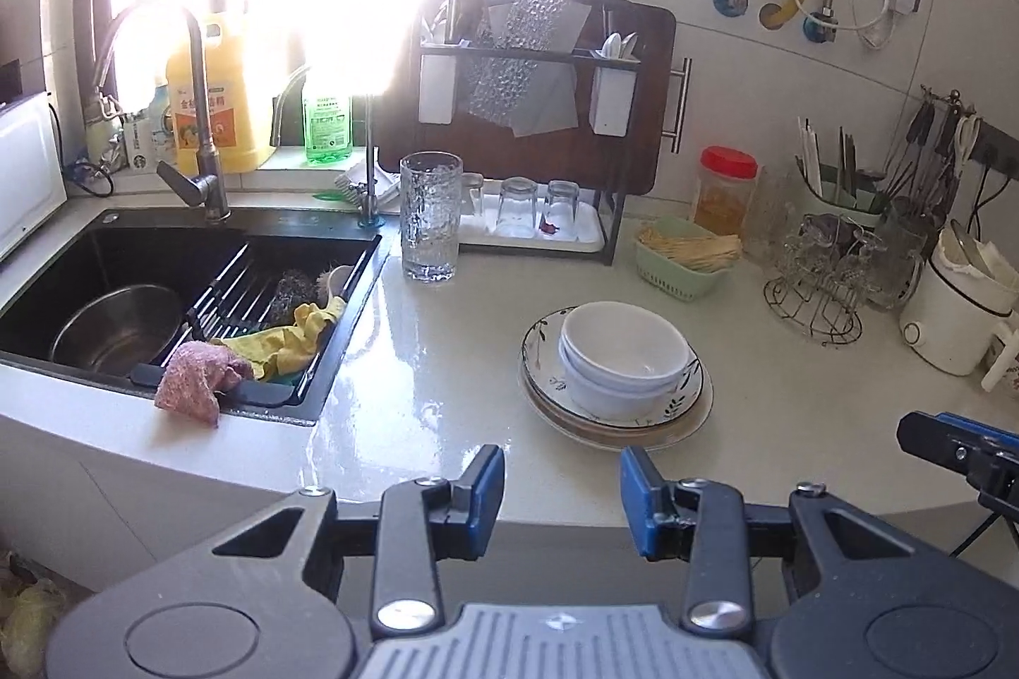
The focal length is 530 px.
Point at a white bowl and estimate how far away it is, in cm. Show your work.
Location: (598, 399)
Endpoints: (566, 382), (650, 409)
Apparent span = √((650 - 566)² + (409 - 382)²) = 88 px
Physical span ≈ 8.0 cm
Depth = focal length × physical span / apparent span = 530 × 8.0 / 88 = 48.2 cm
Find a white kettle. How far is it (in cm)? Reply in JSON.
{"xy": [958, 308], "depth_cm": 62.9}
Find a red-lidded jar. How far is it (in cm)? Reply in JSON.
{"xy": [727, 173], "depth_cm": 76.8}
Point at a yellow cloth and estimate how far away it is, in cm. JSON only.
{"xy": [276, 352], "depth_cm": 60.3}
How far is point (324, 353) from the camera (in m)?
0.552
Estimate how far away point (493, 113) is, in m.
0.642
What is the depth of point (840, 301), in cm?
78.4
